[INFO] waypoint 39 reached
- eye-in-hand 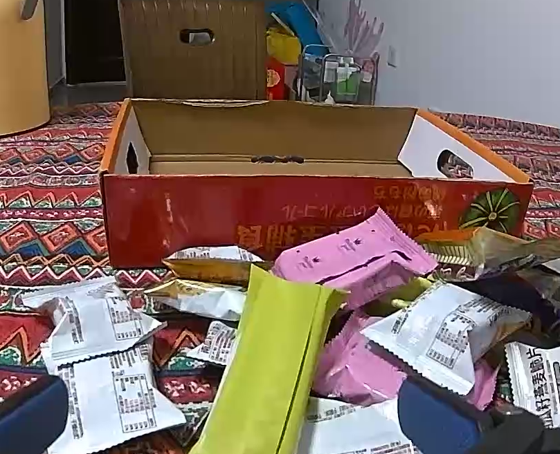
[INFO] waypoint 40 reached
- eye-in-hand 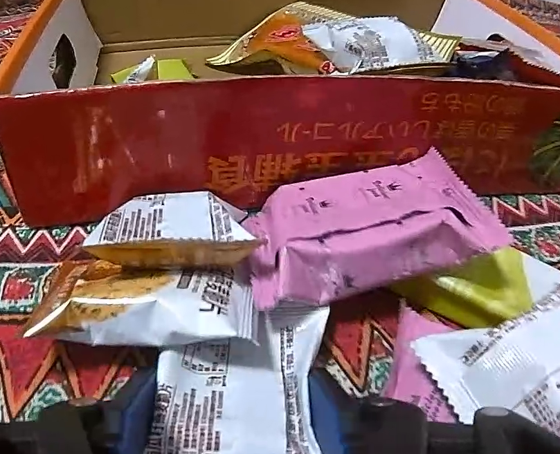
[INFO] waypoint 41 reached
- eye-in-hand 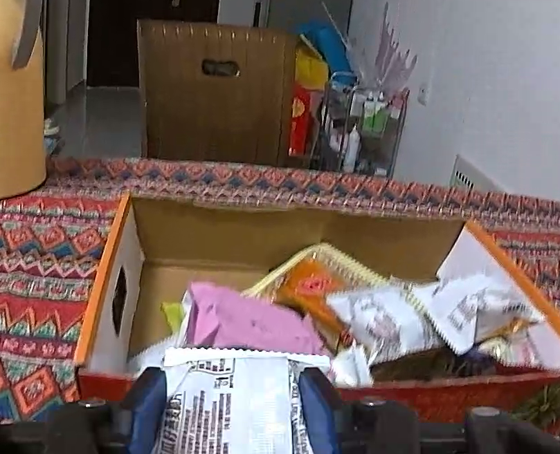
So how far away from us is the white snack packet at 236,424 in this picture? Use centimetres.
13.0 cm.

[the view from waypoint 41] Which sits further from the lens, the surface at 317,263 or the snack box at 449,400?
The surface at 317,263, by depth.

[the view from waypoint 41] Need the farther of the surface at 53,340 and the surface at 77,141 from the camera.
Probably the surface at 77,141.

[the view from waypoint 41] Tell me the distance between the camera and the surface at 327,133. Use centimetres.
Maybe 220.7 cm.

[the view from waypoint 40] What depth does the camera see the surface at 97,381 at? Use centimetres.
The camera is 16.5 cm from the surface at 97,381.

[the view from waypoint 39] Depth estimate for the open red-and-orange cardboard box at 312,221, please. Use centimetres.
Roughly 35.3 cm from the viewpoint.

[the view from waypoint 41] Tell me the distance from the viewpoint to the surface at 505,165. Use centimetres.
That's 141.0 cm.

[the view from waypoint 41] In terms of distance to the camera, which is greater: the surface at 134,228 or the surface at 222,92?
My answer is the surface at 222,92.

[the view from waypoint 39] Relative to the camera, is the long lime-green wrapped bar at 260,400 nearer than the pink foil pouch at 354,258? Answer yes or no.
yes

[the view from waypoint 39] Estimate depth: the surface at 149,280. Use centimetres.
33.6 cm, roughly.

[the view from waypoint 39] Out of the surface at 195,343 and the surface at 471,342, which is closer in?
Going with the surface at 471,342.

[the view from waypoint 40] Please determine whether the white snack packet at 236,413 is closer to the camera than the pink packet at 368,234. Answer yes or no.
yes

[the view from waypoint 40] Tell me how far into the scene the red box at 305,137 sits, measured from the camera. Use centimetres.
Its depth is about 21.7 cm.

